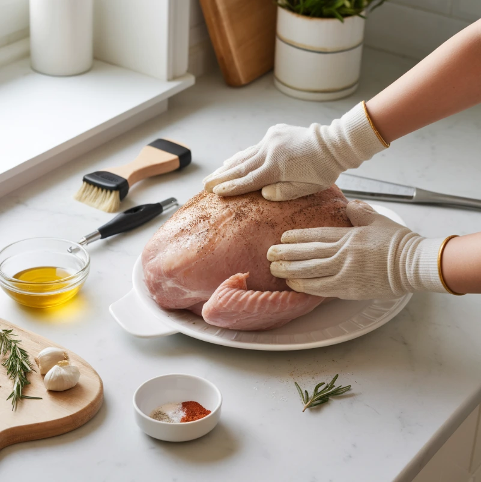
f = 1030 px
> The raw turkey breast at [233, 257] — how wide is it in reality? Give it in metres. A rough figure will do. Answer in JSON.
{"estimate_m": 0.17}
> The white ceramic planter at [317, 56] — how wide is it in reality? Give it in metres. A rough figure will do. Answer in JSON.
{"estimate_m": 0.14}
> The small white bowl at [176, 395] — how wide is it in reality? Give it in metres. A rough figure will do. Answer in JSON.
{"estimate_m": 0.10}
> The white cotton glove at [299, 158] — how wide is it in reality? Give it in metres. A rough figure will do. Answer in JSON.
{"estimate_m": 0.09}
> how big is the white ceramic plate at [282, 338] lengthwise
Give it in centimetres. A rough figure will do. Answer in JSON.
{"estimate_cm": 35}
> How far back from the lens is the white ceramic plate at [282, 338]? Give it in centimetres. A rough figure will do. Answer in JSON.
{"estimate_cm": 121}
